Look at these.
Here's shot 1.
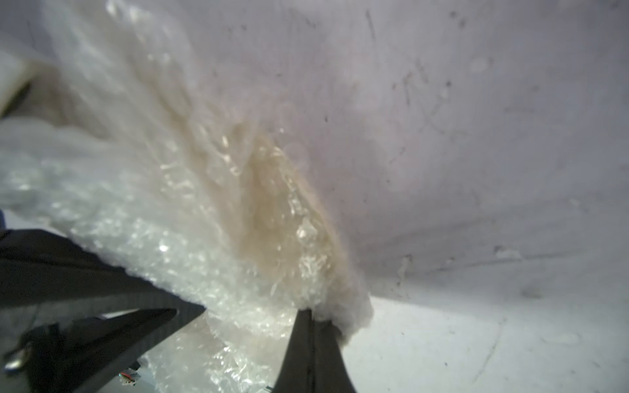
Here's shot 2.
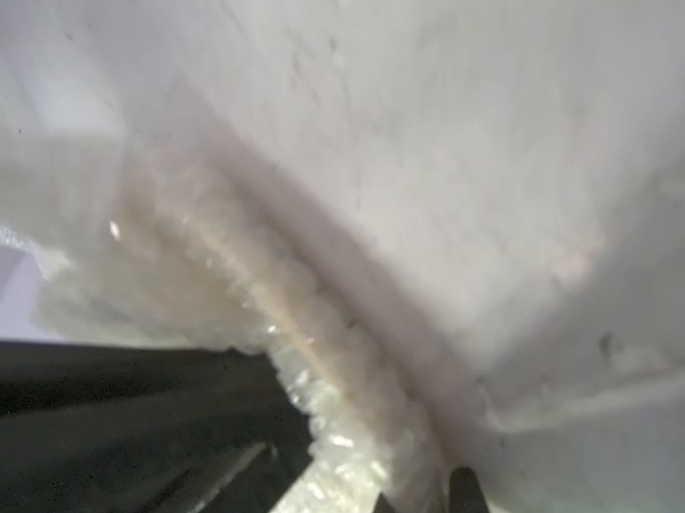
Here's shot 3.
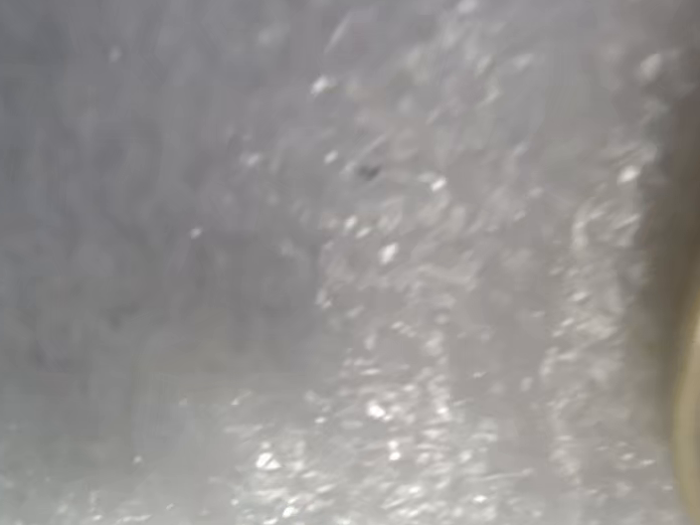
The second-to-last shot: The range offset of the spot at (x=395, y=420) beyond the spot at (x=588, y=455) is 2.9 cm.
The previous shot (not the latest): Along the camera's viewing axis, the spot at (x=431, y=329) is 7.9 cm out.
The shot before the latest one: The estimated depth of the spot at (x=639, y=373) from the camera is 4.8 cm.
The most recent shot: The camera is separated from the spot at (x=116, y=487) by 11.3 cm.
